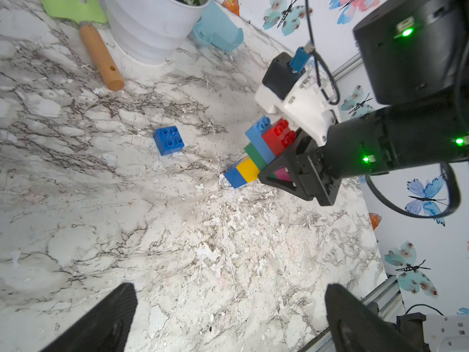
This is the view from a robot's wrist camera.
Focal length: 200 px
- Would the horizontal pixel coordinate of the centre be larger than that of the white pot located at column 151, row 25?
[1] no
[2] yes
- 2
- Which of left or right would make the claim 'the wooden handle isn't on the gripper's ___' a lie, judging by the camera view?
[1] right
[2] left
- 2
